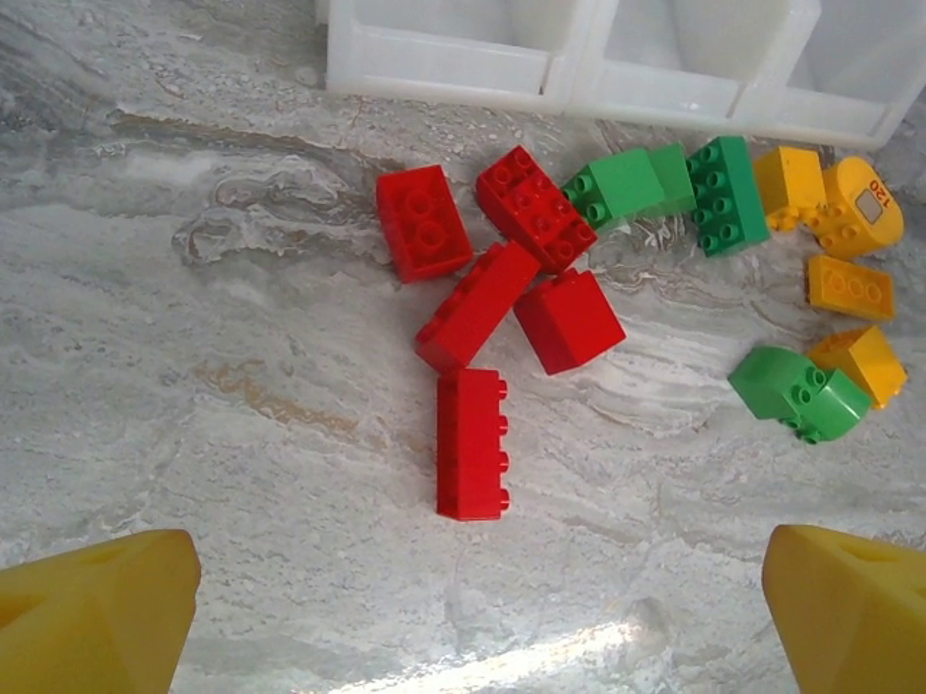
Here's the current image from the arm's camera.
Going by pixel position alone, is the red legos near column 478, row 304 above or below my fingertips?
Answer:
Above
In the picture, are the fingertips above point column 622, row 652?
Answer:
Yes
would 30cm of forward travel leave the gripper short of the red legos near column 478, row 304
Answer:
No
